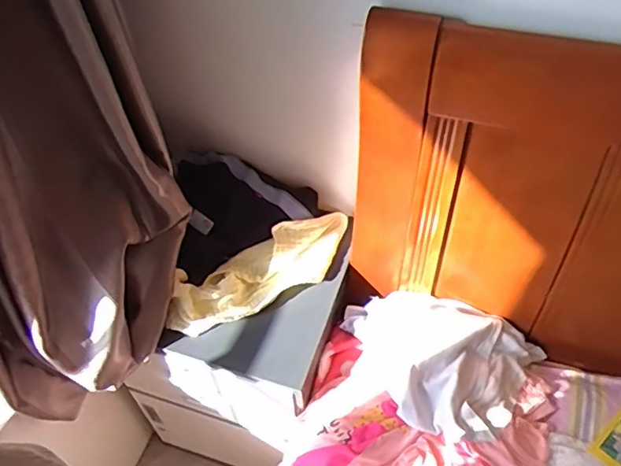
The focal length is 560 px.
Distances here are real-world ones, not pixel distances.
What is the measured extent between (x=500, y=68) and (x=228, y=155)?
585mm

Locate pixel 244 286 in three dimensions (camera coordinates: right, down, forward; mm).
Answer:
(-120, 98, 1017)

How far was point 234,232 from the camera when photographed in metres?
1.052

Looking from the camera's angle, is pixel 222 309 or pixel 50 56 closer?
pixel 50 56

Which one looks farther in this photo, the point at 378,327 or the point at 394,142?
the point at 378,327

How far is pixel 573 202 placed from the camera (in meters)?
0.822

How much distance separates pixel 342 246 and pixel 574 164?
43.7 cm

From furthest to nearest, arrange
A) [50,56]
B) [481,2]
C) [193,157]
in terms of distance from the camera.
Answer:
1. [193,157]
2. [50,56]
3. [481,2]

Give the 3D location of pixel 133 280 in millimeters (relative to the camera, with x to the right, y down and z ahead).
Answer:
(-276, 74, 871)

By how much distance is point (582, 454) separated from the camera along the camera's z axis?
905mm

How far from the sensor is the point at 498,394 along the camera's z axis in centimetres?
93.5

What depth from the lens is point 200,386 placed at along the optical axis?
3.582 ft

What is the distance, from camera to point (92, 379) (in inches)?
36.60

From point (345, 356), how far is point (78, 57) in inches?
25.70

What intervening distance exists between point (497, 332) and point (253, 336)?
1.410ft

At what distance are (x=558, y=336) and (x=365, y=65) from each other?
0.599m

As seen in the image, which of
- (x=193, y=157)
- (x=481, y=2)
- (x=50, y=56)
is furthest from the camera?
(x=193, y=157)

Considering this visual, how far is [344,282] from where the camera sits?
1.062m

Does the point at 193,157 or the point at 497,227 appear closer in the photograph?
the point at 497,227

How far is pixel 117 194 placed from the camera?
2.939 ft

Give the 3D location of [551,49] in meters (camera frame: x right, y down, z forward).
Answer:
(0.304, -0.231, 0.706)

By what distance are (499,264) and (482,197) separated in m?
0.129

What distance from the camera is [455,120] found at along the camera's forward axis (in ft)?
2.619
